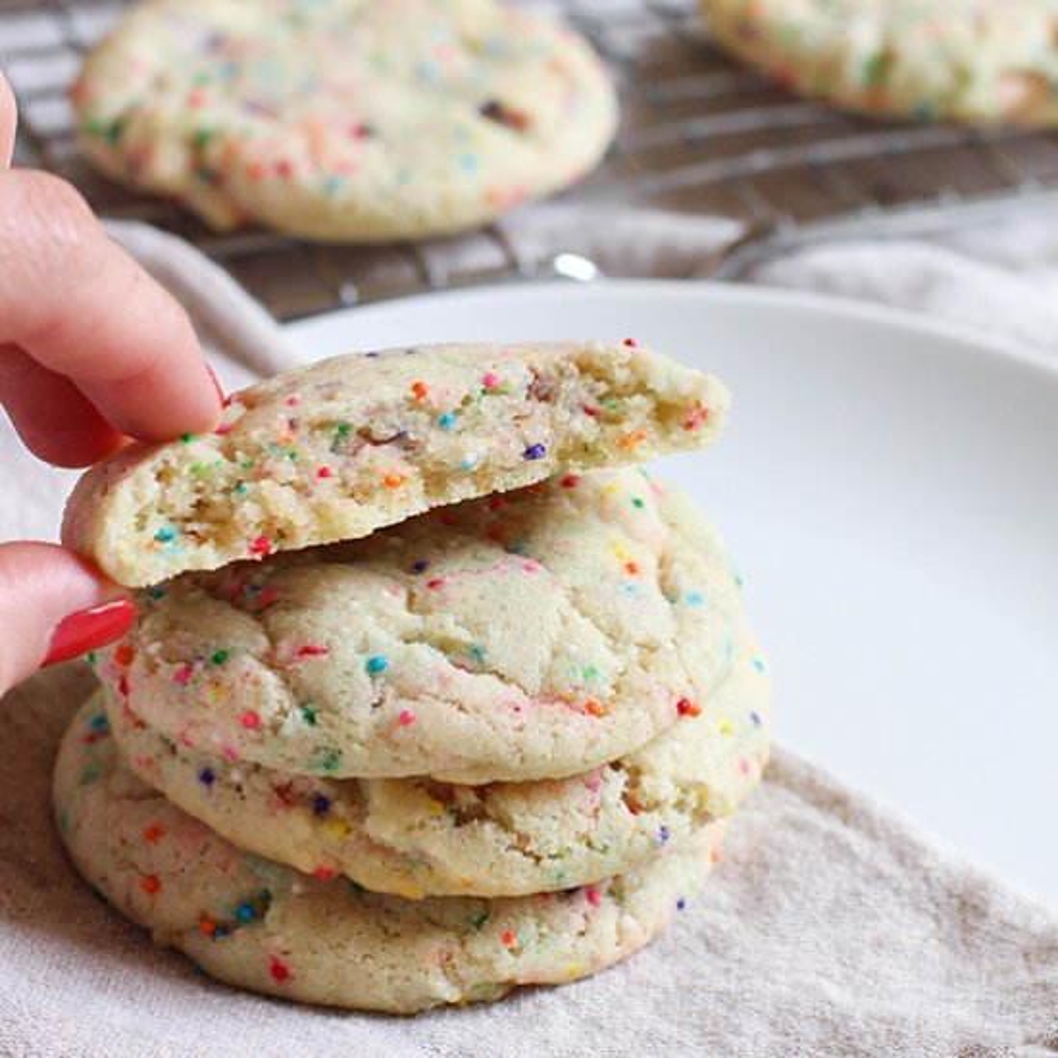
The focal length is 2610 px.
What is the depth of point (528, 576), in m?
0.288
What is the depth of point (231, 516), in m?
0.270
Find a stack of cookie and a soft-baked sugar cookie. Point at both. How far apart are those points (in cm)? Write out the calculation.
Stack of cookie: at (414, 678), depth ≈ 27.5 cm
Soft-baked sugar cookie: at (337, 914), depth ≈ 28.9 cm
Gap in the image plane ≈ 2.8 cm
Depth gap = 28.9 − 27.5 = 1.4 cm
Distance = √(gap in the image plane² + depth gap²) = √(2.8² + 1.4²) = 3.1 cm
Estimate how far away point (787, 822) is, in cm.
31.8
